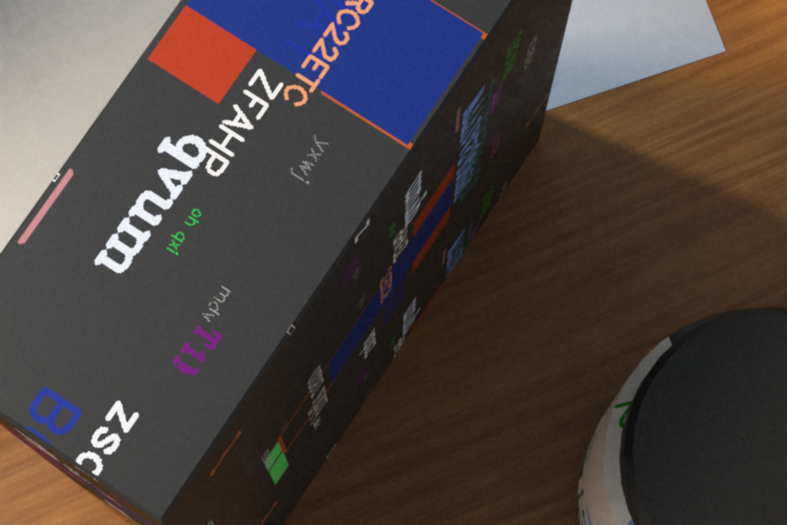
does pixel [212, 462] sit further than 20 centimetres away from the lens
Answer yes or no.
yes
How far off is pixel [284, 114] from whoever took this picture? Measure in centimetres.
43.2 centimetres
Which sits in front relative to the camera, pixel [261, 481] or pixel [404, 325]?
pixel [261, 481]
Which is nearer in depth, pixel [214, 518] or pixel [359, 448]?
pixel [214, 518]
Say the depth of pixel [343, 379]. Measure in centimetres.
54.9 centimetres
